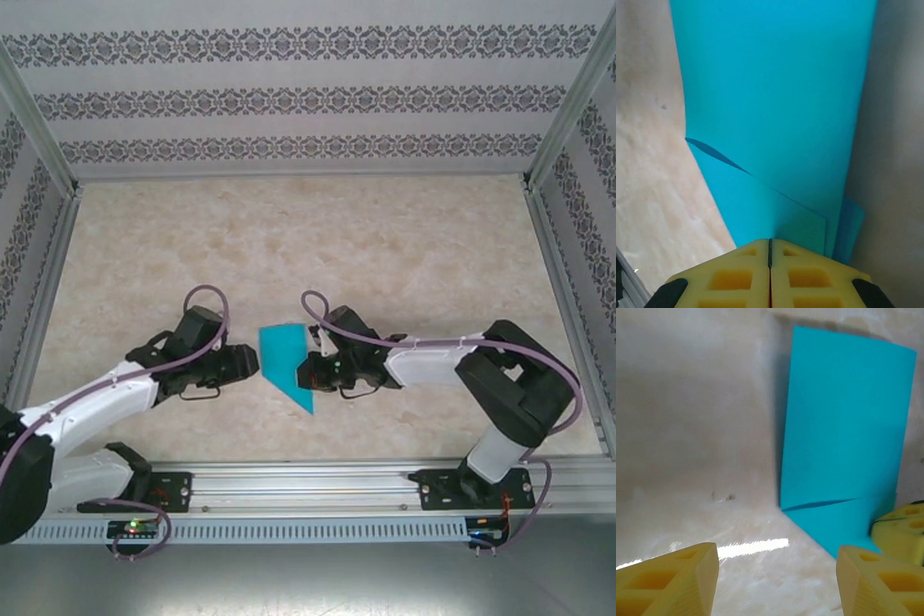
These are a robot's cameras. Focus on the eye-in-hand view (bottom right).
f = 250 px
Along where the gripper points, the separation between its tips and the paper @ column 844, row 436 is 0.084 m.
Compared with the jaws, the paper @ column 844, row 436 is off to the right.
